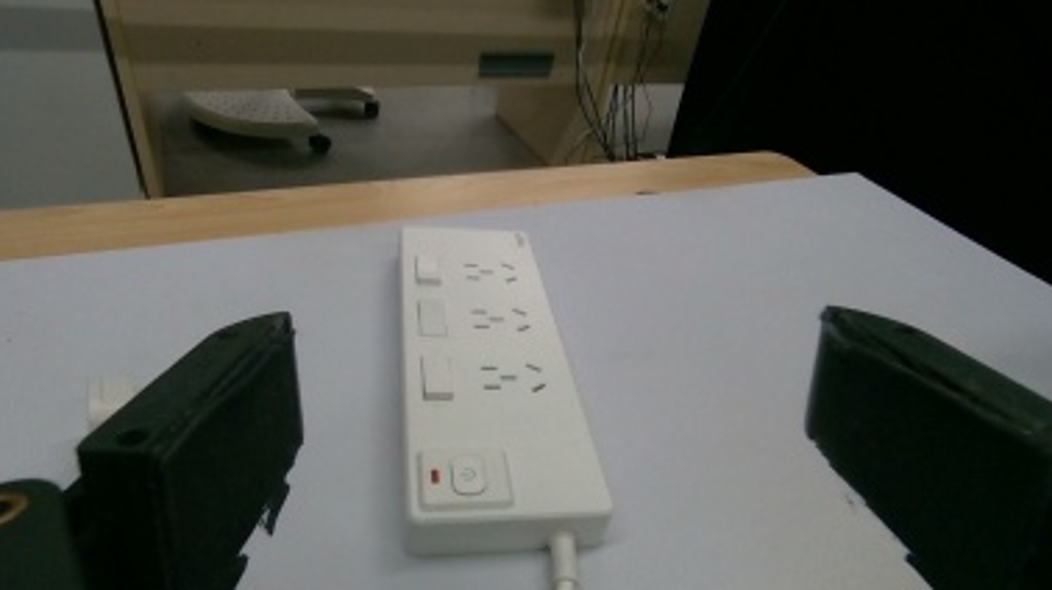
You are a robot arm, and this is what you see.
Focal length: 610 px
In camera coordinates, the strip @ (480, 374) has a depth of 30.2 centimeters.
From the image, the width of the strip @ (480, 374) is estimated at 8.6 centimeters.
